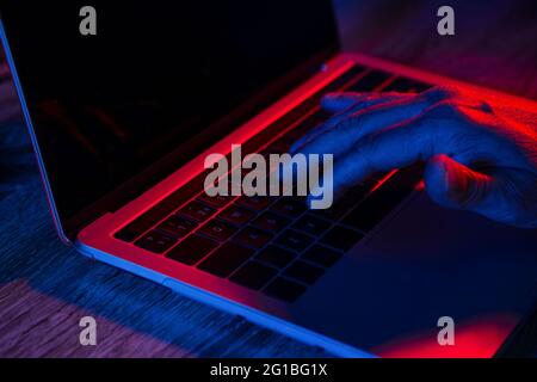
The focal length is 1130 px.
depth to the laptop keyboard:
75.0 cm
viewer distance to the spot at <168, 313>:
70.4 cm
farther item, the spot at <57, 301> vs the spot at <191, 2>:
The spot at <191, 2>
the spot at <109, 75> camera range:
78.0 cm
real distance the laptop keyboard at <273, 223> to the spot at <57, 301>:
14.9 cm
